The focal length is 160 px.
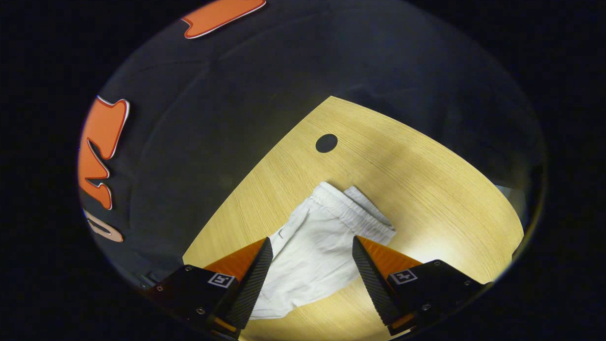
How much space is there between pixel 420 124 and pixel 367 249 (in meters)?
0.611

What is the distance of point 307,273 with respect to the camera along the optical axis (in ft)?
0.707

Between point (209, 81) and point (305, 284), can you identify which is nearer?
point (305, 284)

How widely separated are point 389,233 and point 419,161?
0.482 feet

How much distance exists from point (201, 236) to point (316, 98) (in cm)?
72.7

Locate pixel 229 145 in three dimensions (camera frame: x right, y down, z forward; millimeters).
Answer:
(-203, -77, 397)

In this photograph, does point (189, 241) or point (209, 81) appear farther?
point (189, 241)

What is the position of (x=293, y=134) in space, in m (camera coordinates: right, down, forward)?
(-0.027, -0.119, 0.447)

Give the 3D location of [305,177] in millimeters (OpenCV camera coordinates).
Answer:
(6, 18, 342)

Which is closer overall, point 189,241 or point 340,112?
point 340,112

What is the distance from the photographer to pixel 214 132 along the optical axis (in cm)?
35.3

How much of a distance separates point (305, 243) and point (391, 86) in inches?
22.16

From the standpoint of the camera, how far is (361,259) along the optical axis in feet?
0.325

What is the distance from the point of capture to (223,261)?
87mm

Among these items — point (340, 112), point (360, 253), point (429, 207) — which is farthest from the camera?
point (340, 112)

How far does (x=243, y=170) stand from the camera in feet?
1.525

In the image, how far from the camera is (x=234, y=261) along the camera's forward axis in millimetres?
89

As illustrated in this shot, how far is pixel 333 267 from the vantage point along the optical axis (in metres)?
0.201

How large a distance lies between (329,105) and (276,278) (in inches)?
20.40

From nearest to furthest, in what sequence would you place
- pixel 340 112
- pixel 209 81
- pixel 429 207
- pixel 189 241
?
pixel 429 207, pixel 209 81, pixel 340 112, pixel 189 241

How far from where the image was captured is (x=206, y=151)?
370 millimetres

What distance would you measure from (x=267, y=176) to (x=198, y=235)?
1.547 ft

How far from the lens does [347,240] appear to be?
21.6 cm
